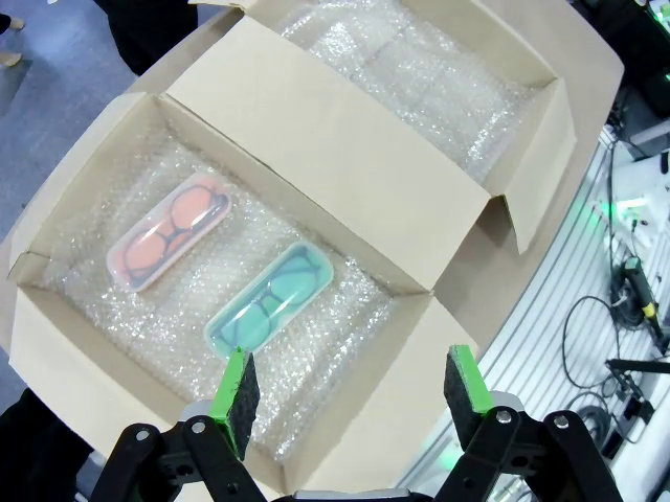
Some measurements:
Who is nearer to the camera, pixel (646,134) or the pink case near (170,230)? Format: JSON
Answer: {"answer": "pink case near (170,230)"}
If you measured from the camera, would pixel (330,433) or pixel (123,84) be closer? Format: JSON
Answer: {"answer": "pixel (330,433)"}
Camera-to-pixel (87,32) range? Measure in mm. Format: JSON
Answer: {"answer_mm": 1299}
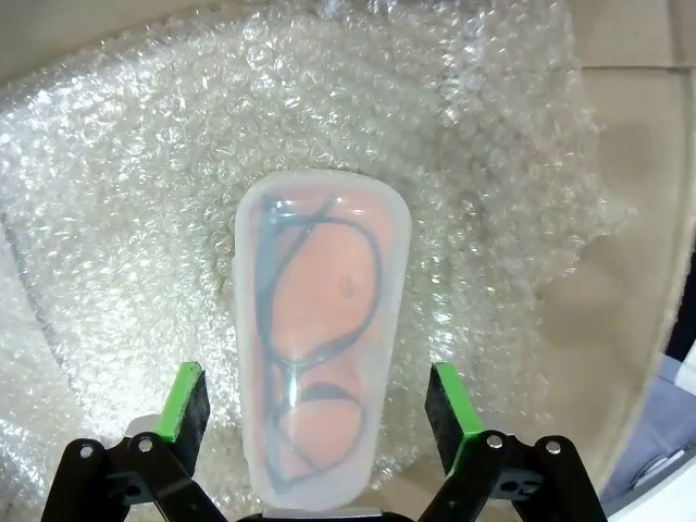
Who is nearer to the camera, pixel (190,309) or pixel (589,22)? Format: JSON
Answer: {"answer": "pixel (589,22)"}
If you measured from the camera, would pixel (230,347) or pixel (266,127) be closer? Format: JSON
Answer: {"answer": "pixel (266,127)"}
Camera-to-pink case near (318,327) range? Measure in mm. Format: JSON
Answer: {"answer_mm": 145}
